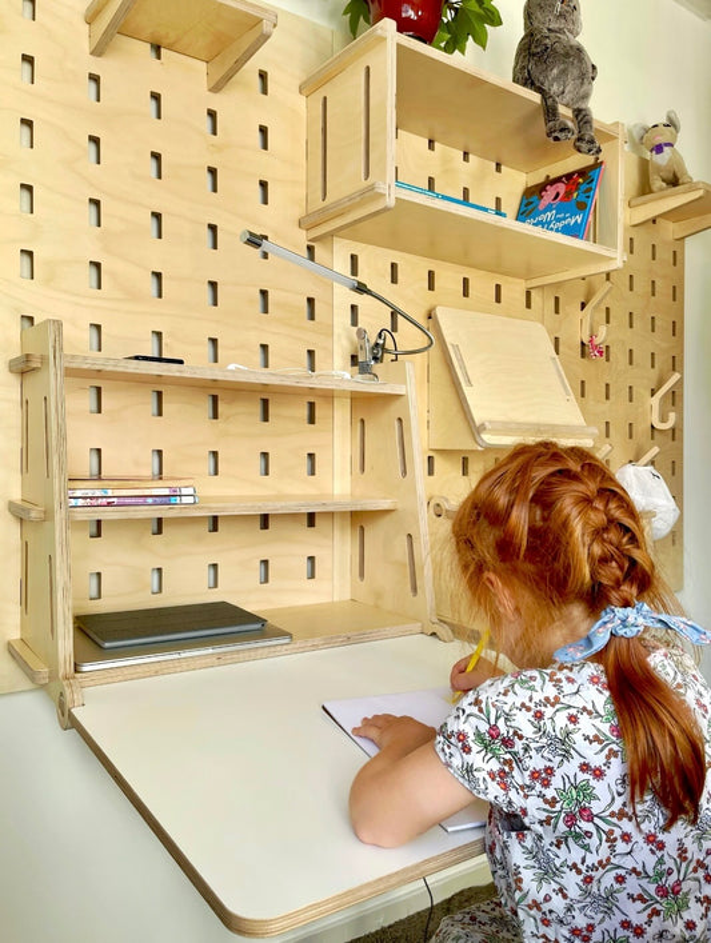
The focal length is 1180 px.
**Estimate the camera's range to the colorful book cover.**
2.17m

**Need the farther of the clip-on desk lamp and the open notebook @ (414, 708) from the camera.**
the clip-on desk lamp

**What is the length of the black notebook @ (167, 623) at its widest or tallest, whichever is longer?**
0.27m

